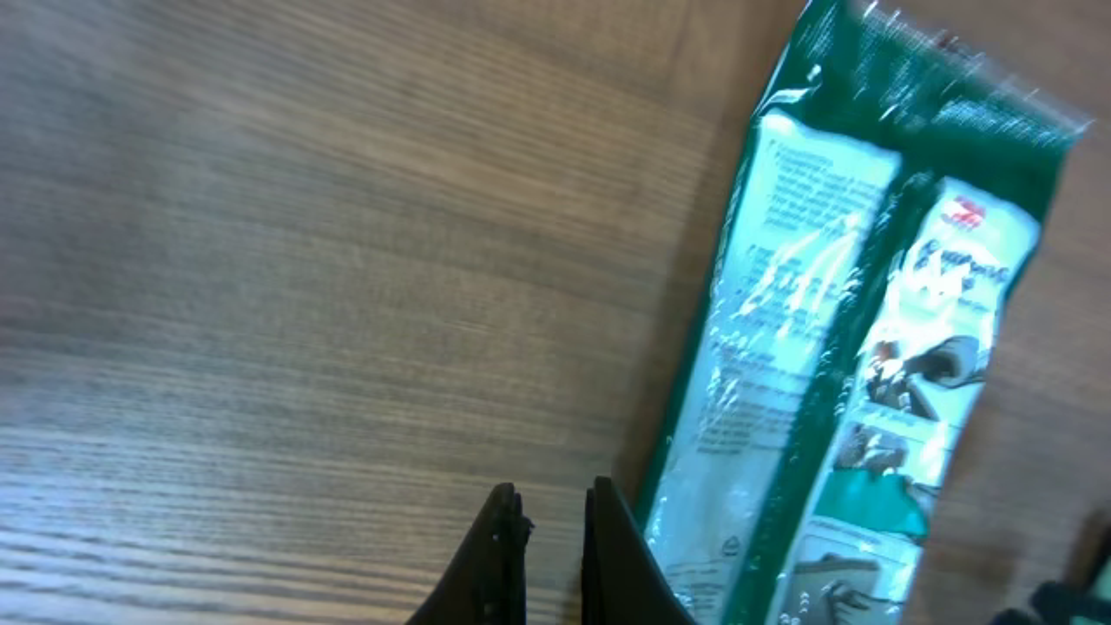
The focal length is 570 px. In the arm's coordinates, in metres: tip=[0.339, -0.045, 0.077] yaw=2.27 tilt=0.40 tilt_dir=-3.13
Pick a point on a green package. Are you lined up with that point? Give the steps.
Green package: pixel (905, 158)
Where the gripper would land: (478, 376)
Gap right in the picture ≈ 0.146 m
Gap up in the picture ≈ 0.073 m
Picture right, in the arm's axes = (cos(yaw), sin(yaw)) = (cos(2.27), sin(2.27)) = (-0.644, 0.765)
Picture up, in the arm's axes = (-sin(yaw), cos(yaw)) = (-0.765, -0.644)
Move = gap right × picture right + gap up × picture up = 0.146 × (-0.644, 0.765) + 0.073 × (-0.765, -0.644) = (-0.150, 0.065) m
Goal = tip + move = (0.339, -0.045) + (-0.150, 0.065) = (0.189, 0.020) m
Distance to move = √((-0.150)² + 0.065²) = 0.163 m
Lined up (within 0.02 m)? 0.163 ≥ 0.02, so no
